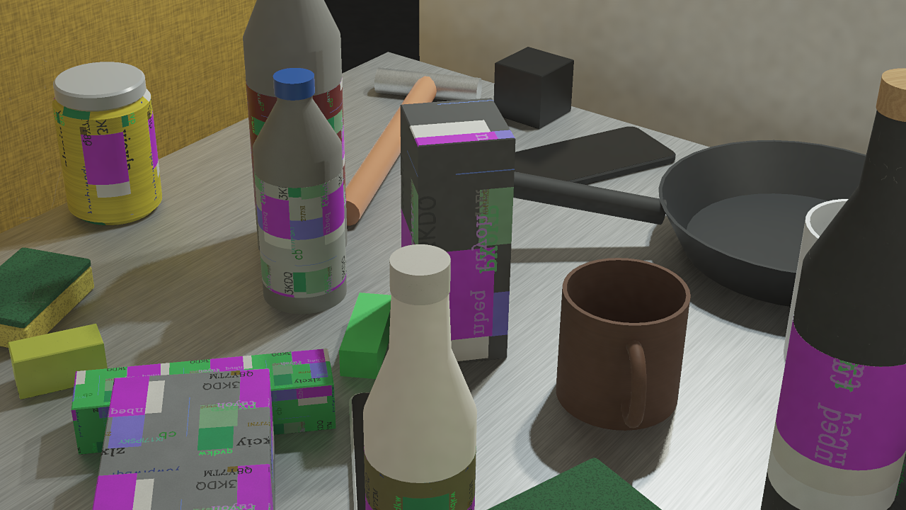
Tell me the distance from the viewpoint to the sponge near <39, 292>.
Approx. 39.1 inches.
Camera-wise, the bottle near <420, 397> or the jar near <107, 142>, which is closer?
The bottle.
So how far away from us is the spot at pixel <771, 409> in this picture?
Approx. 36.4 inches.
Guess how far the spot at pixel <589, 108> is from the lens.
Approx. 57.1 inches.
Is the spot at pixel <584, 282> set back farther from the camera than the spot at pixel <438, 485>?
Yes.
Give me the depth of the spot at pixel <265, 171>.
Approx. 38.1 inches.
